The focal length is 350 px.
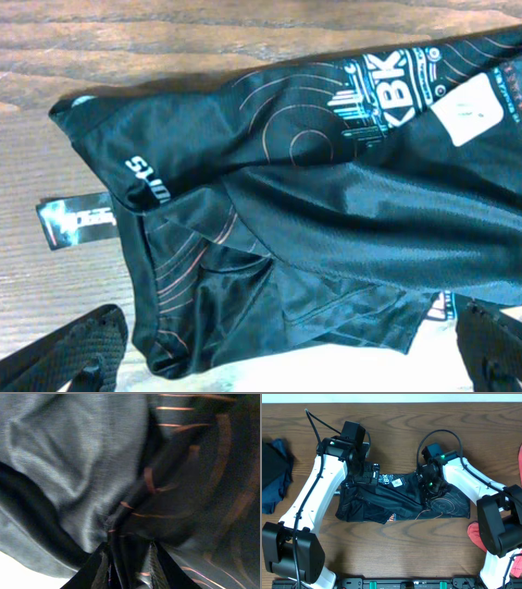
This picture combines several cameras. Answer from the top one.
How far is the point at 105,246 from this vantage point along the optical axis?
235 mm

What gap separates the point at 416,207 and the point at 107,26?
20.0 cm

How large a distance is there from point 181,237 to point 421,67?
0.581ft

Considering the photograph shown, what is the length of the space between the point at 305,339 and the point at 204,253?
3.68 inches

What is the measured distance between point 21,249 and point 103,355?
0.185 metres

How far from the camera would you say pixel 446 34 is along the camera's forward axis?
0.195 metres

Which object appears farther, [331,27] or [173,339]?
[173,339]

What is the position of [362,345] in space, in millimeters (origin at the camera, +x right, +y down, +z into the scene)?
(75, 110, 252)

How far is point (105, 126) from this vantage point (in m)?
0.200

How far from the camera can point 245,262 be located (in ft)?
0.737

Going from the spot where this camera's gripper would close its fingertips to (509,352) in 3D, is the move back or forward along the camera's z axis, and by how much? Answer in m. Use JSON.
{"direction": "back", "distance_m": 0.026}

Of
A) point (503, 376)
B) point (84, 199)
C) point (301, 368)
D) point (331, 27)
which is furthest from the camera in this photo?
point (301, 368)

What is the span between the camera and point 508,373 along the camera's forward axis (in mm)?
70

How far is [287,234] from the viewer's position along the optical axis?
0.199 meters

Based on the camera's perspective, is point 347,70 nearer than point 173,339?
Yes

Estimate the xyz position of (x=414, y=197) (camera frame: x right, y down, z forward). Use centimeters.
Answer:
(8.9, 0.1, 19.7)

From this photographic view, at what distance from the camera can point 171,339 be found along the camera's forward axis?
24.7 cm

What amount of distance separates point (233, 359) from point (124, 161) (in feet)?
0.507

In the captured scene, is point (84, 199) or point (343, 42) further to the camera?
point (84, 199)

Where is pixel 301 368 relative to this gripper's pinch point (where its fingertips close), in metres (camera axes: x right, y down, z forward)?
(0.023, 0.095, 0.165)

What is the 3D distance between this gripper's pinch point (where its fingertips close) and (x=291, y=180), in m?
0.112

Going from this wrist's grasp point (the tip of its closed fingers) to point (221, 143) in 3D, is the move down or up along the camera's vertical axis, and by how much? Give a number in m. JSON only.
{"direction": "up", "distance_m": 0.064}

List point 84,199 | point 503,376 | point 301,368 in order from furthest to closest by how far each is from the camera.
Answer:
point 301,368 > point 84,199 > point 503,376

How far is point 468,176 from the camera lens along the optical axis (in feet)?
0.669

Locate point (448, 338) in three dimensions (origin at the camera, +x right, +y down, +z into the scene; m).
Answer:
(0.140, 0.106, 0.251)

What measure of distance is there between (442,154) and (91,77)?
207 millimetres

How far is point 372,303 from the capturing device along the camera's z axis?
237 mm
